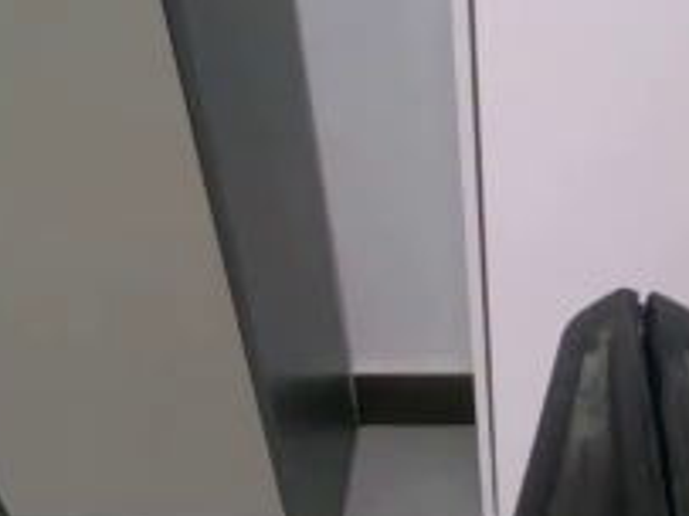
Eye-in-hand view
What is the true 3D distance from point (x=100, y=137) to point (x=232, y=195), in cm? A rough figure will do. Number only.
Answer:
9
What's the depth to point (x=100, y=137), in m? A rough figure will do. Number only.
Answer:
0.76
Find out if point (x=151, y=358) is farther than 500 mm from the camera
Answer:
Yep.
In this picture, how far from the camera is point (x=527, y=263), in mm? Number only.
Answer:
768
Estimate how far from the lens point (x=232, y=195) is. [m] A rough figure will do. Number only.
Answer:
0.79
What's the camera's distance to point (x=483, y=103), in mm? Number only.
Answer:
691
